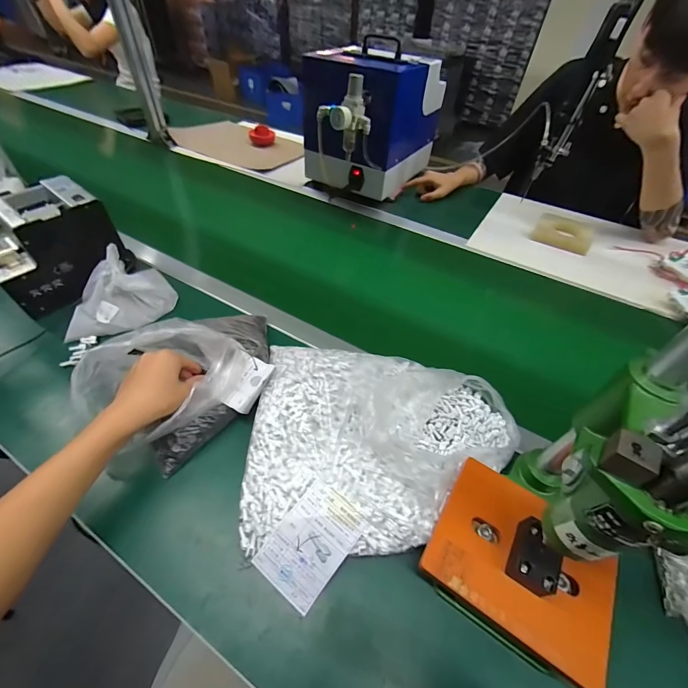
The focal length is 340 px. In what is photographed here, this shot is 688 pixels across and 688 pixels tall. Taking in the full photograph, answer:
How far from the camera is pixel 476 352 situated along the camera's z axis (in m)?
1.150

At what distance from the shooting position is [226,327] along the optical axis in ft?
1.723

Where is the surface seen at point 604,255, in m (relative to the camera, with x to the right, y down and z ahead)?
(0.615, -0.210, 0.798)

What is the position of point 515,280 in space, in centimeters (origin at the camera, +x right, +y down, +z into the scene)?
(52.4, -19.3, 102.8)

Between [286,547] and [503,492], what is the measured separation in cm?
23.9

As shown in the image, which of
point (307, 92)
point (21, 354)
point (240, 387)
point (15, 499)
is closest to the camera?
point (15, 499)

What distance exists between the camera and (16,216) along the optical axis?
504 millimetres

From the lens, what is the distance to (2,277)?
1.655ft

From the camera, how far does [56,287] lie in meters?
0.559

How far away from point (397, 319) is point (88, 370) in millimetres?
1011

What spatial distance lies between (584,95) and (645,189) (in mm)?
293

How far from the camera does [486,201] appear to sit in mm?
1033

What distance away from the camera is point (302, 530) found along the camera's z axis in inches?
14.04

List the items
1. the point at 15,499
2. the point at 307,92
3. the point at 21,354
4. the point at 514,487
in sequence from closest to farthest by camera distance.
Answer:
1. the point at 15,499
2. the point at 514,487
3. the point at 21,354
4. the point at 307,92

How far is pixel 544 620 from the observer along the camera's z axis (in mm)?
302

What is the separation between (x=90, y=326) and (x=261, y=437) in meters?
0.346

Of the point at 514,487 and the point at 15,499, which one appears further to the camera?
the point at 514,487

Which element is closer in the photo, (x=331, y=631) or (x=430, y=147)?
(x=331, y=631)

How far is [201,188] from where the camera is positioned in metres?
1.207

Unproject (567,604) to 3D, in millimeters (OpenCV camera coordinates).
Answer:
(205, 239, 310)

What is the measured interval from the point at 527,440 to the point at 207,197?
124.5cm

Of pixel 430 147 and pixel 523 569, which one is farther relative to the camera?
pixel 430 147

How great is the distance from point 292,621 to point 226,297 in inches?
26.41
